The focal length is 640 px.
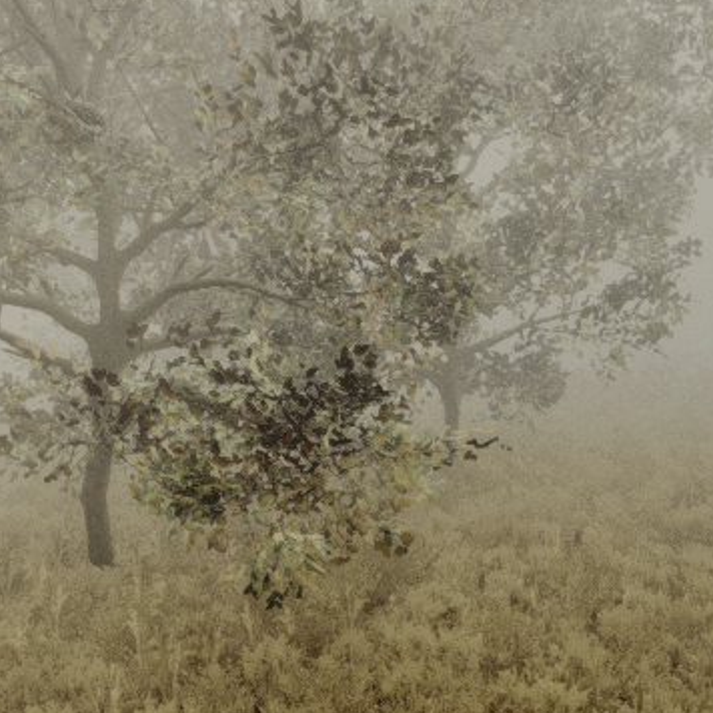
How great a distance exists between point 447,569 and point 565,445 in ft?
33.0

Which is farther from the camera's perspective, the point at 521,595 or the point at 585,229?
the point at 585,229

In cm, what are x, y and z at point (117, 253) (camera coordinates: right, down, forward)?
(-311, -132, 828)

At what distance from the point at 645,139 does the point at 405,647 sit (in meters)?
9.81

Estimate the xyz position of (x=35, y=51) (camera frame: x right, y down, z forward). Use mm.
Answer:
(-3950, -3727, 7887)

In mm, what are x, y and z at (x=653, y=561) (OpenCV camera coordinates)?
(3879, 2702, 8378)

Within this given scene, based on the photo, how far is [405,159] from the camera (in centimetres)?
577

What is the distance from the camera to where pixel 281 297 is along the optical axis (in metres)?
7.72

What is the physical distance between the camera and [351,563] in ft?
24.5

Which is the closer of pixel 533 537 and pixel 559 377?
pixel 533 537

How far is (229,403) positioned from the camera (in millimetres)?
5917

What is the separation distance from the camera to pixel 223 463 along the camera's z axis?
5616 millimetres

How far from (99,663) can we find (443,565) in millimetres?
4216

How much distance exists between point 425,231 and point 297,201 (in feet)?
5.17

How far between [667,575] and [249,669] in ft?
17.7

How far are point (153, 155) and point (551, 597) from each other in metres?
6.64

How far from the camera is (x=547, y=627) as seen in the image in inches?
266

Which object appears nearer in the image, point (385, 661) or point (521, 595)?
point (385, 661)

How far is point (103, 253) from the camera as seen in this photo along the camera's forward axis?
832 cm

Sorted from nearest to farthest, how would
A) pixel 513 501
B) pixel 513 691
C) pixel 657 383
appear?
pixel 513 691 → pixel 513 501 → pixel 657 383

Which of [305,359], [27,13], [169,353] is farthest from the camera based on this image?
[169,353]

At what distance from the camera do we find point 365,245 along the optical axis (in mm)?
6460

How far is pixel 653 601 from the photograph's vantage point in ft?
23.0
